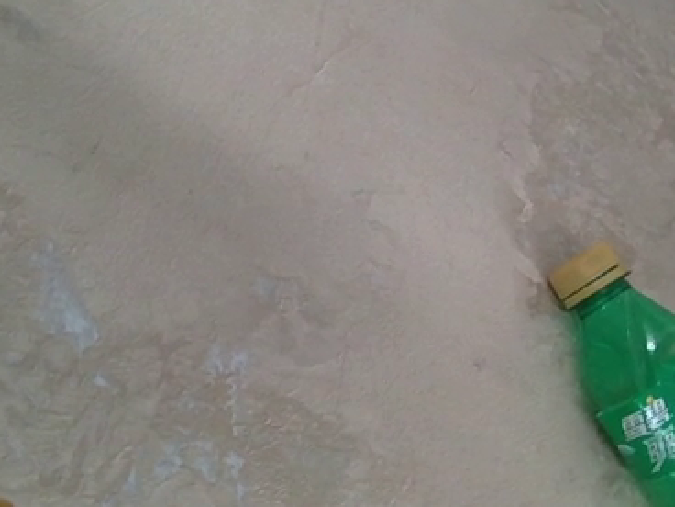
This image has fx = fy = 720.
Compute the depth of the surface at (169,149) in camera coordinates. (in cm)
=> About 25.4 cm from the camera.
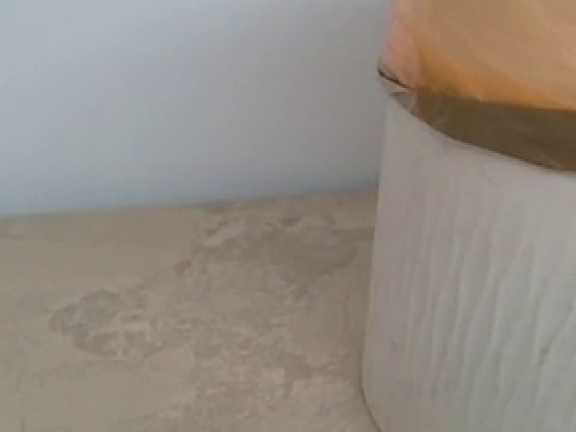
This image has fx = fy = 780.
Compute the depth of the surface at (168,417) in camera coordinates. (in cm)
=> About 47.6 cm from the camera.
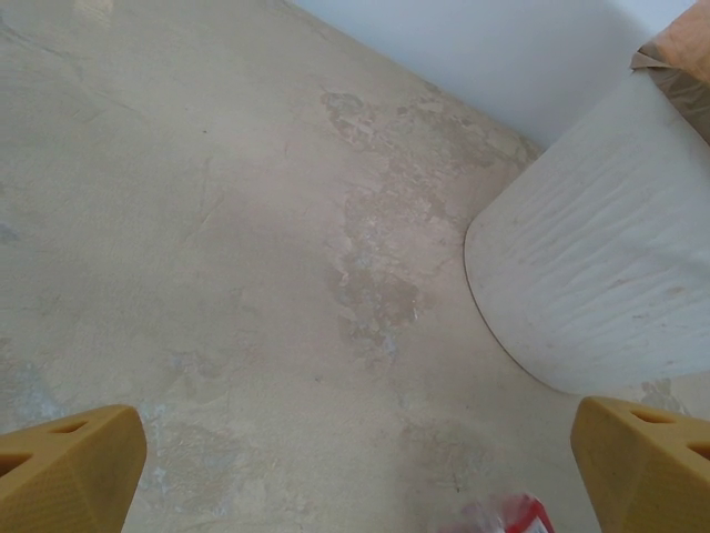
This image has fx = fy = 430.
Compute the depth of the surface at (450,259) in camera coordinates. (in cm)
=> About 42.7 cm from the camera.
